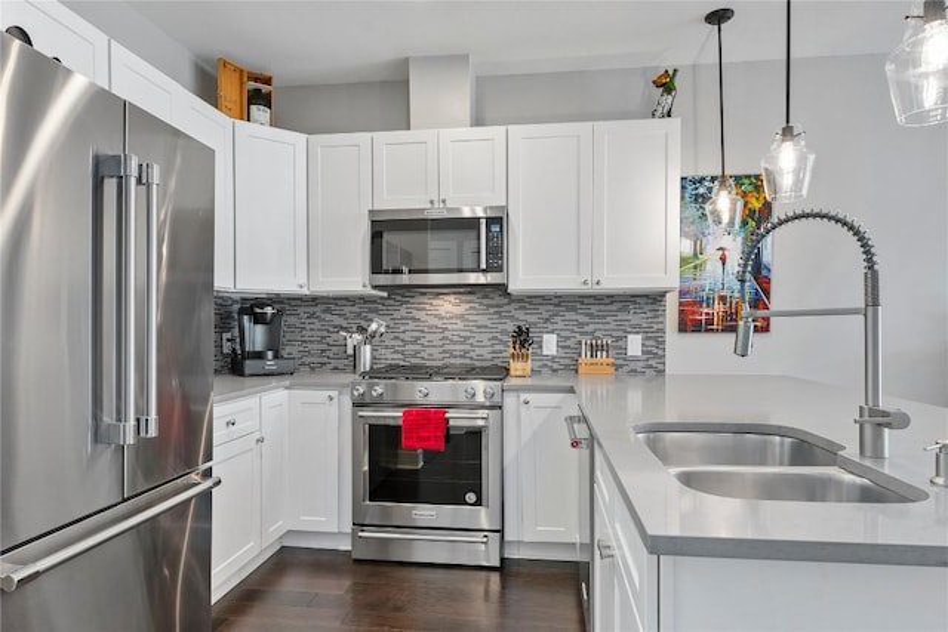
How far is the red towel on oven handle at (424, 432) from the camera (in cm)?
271.3
